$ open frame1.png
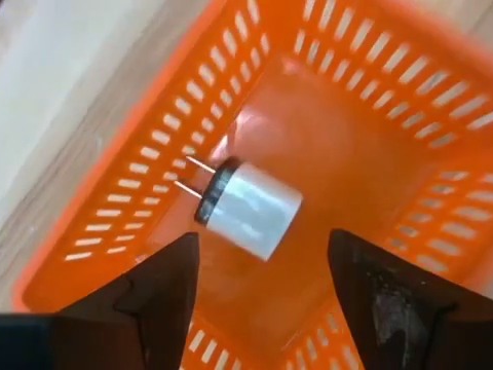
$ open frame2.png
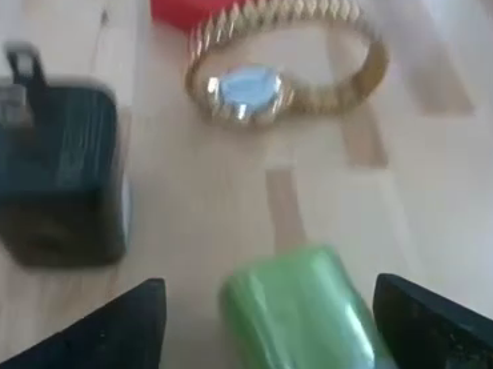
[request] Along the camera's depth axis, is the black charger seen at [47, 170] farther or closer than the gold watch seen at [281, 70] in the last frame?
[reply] closer
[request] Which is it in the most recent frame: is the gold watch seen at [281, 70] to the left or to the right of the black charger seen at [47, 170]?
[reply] right
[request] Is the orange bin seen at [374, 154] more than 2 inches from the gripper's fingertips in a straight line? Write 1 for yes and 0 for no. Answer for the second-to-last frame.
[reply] 1
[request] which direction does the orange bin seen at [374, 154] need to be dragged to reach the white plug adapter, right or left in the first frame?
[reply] left
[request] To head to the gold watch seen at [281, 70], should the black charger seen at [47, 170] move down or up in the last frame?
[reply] up
